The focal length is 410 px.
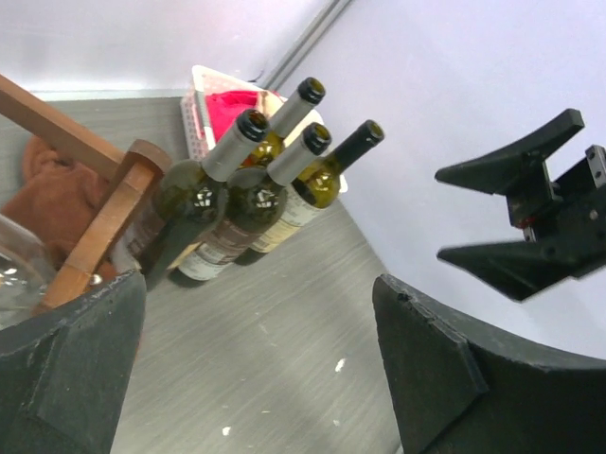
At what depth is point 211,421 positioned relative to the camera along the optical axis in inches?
18.80

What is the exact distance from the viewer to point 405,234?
2.885ft

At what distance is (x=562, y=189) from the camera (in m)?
0.38

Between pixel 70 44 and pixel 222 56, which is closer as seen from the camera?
pixel 70 44

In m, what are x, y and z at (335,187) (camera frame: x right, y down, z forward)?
(0.040, -0.050, 0.528)

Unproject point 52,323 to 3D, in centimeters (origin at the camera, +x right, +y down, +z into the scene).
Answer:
(-5.8, 2.2, 8.9)

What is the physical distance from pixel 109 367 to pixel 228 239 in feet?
1.14

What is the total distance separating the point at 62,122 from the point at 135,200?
0.241 ft

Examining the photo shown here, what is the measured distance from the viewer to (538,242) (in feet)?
1.09

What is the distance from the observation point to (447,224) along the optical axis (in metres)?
0.83

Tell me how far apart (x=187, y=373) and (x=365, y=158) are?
0.58 m

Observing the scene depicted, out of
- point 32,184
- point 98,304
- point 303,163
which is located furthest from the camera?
point 32,184

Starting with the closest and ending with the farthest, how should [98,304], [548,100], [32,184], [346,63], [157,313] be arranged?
1. [98,304]
2. [32,184]
3. [157,313]
4. [548,100]
5. [346,63]

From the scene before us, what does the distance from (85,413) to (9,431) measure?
3.1cm

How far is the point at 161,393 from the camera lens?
0.46 m

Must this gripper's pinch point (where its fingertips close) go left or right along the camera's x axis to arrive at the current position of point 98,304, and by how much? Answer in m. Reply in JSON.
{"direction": "left", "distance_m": 0.038}

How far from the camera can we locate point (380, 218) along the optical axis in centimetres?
90.1

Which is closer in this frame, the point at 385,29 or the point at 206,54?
the point at 206,54

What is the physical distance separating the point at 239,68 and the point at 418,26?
35.3 centimetres

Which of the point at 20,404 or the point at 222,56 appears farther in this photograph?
the point at 222,56

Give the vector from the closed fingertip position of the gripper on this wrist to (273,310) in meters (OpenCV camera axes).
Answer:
(-0.030, 0.110, 0.481)

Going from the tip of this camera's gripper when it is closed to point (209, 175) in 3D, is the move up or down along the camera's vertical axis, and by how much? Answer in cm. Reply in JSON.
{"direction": "up", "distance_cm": 6.5}

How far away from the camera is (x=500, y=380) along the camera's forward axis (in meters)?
0.07

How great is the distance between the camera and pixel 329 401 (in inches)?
24.03

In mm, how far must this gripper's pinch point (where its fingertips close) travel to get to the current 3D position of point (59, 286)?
117

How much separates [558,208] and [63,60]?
62.6 centimetres

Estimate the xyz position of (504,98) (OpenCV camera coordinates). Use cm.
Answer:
(33.8, -21.7, 72.4)
